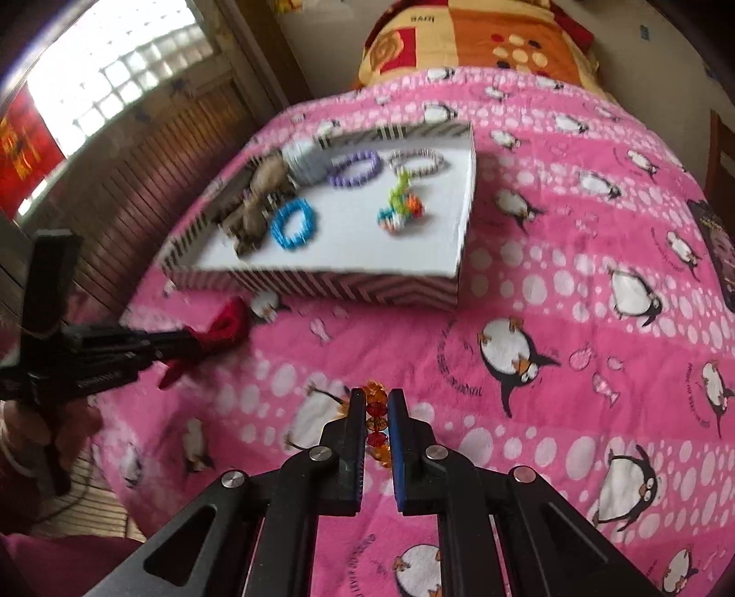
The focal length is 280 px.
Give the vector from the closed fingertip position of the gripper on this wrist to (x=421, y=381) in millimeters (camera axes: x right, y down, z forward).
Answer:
(29, -4, 31)

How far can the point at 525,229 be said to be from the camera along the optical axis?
0.631 ft

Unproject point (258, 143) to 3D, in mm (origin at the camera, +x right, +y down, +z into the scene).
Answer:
(-221, -362, 444)

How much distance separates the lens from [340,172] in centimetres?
30.1

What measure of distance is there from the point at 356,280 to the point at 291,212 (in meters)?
0.165

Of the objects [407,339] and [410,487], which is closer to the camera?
[410,487]

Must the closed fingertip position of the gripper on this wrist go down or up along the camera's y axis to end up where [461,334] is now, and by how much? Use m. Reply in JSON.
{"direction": "up", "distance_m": 0.031}

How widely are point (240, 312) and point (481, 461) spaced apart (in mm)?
210

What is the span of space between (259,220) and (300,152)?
0.092m

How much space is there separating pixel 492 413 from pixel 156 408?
28.6cm

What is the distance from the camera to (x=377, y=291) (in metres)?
0.179

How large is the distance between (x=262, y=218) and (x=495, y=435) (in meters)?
0.286

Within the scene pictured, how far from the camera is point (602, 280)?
0.153 metres

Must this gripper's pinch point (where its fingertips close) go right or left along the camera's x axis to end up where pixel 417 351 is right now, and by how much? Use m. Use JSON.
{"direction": "right", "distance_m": 0.028}

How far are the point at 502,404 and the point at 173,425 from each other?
10.07 inches

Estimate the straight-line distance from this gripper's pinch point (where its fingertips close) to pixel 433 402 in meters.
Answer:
0.042

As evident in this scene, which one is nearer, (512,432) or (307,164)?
(512,432)

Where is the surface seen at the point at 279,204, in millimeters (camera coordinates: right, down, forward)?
(-105, -142, 297)

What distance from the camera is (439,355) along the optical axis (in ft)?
0.541

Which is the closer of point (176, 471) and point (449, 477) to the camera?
point (449, 477)

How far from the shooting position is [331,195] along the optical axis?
27.9cm

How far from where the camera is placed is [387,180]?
26.6 cm

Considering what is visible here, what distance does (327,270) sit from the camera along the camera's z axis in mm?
171

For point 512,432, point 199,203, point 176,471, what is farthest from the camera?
point 199,203

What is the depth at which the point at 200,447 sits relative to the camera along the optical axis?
0.178 m

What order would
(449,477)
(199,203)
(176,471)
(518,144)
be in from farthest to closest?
(199,203)
(518,144)
(176,471)
(449,477)

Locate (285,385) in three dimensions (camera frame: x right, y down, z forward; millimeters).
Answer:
(-57, 41, 184)
